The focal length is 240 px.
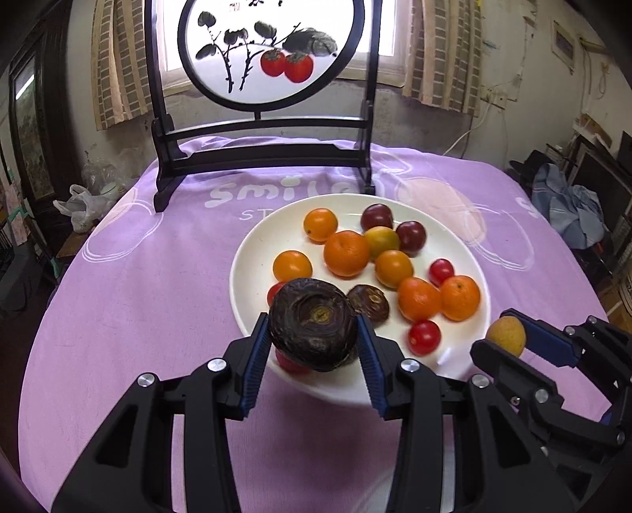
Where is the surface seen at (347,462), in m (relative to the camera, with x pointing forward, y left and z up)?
(0.130, -0.025, -0.148)

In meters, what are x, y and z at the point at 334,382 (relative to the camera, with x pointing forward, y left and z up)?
(0.160, -0.016, -0.089)

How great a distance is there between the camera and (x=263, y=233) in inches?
10.25

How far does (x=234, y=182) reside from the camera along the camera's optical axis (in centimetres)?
37.5

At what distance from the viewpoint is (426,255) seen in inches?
10.53

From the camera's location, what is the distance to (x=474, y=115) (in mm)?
661

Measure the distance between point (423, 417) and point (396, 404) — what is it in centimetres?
1.2

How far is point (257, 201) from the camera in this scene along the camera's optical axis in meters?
0.34

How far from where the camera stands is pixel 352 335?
0.348ft

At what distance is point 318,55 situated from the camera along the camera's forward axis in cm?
23.0

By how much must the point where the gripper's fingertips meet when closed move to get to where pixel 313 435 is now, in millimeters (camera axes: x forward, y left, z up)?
(16, -1, -95)

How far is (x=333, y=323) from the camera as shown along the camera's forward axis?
10.7 cm

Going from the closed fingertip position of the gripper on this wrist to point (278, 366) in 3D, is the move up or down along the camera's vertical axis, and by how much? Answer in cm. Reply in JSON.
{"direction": "down", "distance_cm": 3.7}

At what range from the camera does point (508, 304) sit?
8.78 inches

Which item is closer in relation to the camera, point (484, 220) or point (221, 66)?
point (221, 66)

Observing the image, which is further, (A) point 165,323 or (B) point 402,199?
(B) point 402,199

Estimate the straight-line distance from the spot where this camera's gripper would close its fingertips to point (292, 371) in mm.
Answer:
45

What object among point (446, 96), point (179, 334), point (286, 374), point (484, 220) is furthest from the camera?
point (446, 96)

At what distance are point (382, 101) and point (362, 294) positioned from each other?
0.94 metres

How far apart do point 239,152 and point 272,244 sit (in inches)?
8.12

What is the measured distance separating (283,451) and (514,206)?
546 millimetres

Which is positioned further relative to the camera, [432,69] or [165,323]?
[432,69]

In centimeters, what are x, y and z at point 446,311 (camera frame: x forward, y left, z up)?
(20.0, -12.5, -4.8)

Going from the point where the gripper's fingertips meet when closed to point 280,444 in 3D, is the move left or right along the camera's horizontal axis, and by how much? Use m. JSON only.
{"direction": "left", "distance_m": 0.024}

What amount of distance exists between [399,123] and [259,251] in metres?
0.95

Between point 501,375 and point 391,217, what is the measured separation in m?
0.22

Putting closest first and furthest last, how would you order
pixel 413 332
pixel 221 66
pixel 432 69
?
pixel 413 332 → pixel 221 66 → pixel 432 69
